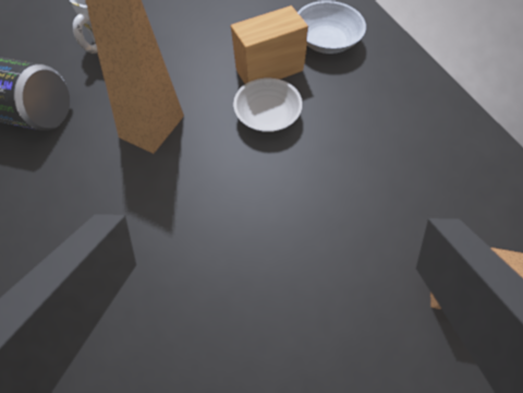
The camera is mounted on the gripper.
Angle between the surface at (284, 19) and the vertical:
90°
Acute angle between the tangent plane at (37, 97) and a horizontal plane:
90°
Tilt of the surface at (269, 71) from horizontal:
90°
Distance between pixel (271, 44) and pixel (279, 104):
7 cm
